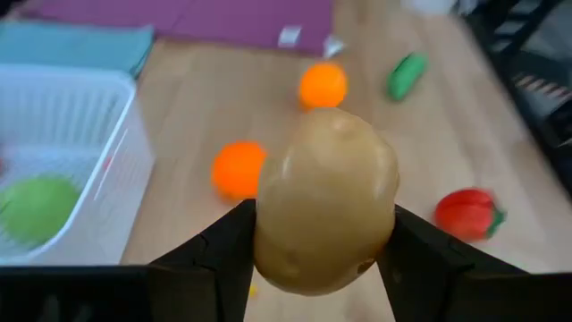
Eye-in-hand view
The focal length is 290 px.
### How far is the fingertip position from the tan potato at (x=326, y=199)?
About 39 mm.

